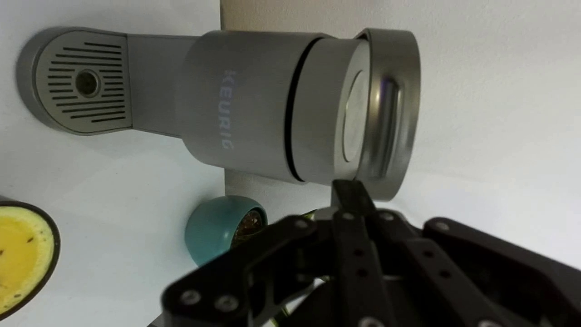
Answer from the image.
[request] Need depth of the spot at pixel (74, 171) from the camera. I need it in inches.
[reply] 15.4
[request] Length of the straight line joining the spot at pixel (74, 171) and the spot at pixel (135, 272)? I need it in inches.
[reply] 7.6
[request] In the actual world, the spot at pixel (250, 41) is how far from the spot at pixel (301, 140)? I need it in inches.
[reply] 3.4
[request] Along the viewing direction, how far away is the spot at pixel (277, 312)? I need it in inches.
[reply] 4.3
